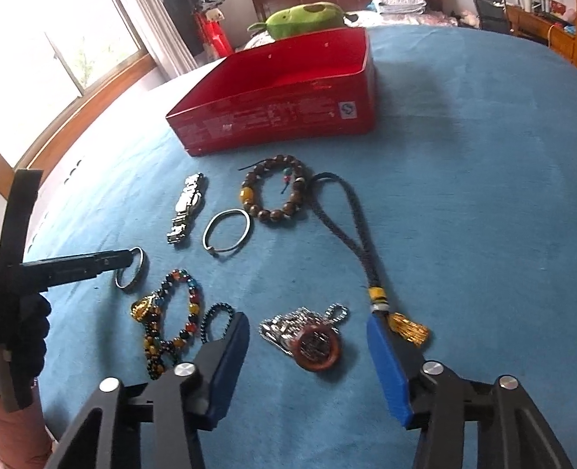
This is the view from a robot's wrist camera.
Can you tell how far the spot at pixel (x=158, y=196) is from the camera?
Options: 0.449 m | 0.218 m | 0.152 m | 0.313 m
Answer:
0.313 m
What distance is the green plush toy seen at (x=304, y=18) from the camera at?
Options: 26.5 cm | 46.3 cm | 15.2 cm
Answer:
46.3 cm
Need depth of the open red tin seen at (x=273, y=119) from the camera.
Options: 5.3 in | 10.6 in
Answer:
10.6 in
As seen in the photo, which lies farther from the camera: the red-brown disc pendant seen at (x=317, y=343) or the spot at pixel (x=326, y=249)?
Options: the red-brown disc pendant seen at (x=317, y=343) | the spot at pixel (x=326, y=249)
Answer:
the spot at pixel (x=326, y=249)
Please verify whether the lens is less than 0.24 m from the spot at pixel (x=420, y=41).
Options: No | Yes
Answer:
No
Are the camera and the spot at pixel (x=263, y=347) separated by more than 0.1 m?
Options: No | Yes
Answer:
Yes
